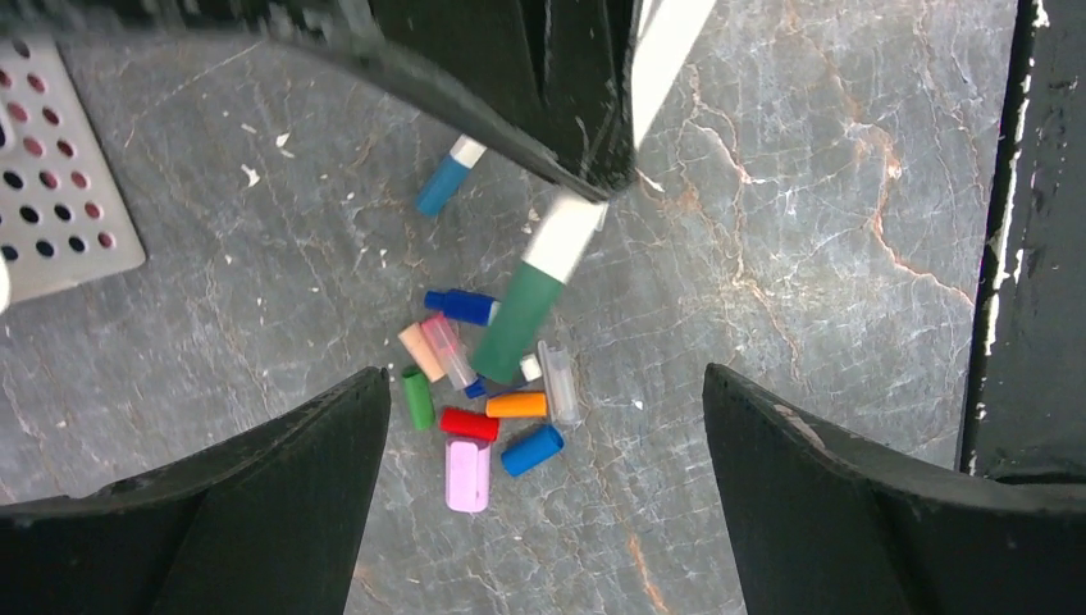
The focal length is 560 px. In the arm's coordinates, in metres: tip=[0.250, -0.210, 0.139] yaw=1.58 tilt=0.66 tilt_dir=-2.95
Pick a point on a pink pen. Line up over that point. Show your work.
Pink pen: at (442, 340)
Spot straight below the gripper: (582, 285)
Offset right in the image ≈ -0.070 m
Offset up in the image ≈ -0.028 m
Image right, in the arm's axes = (cos(yaw), sin(yaw)) = (cos(1.58), sin(1.58)) = (-0.009, 1.000)
Image up, in the arm's axes = (-sin(yaw), cos(yaw)) = (-1.000, -0.009)
Move = offset right × image right + offset up × image up = -0.070 × (-0.009, 1.000) + (-0.028) × (-1.000, -0.009) = (0.029, -0.070) m
Goal = tip + move = (0.250, -0.210) + (0.029, -0.070) = (0.279, -0.280) m
Distance to move = √(0.029² + (-0.070)²) = 0.076 m
Lined up before moving (within 0.02 m)? 0.076 ≥ 0.02, so no
